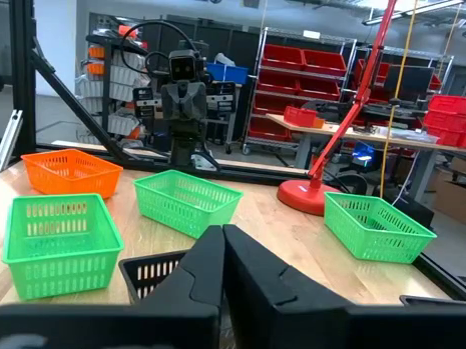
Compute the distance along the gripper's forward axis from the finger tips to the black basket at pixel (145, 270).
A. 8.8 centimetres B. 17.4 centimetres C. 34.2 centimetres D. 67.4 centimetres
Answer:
B. 17.4 centimetres
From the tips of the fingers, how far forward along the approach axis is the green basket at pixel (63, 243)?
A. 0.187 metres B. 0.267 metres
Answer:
B. 0.267 metres
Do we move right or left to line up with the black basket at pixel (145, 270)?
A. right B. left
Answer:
B. left
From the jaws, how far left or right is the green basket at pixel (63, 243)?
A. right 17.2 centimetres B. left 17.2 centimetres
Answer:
B. left 17.2 centimetres
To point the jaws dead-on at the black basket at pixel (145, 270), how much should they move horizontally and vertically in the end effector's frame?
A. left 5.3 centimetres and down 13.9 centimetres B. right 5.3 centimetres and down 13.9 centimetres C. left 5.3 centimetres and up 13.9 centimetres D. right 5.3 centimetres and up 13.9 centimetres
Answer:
A. left 5.3 centimetres and down 13.9 centimetres
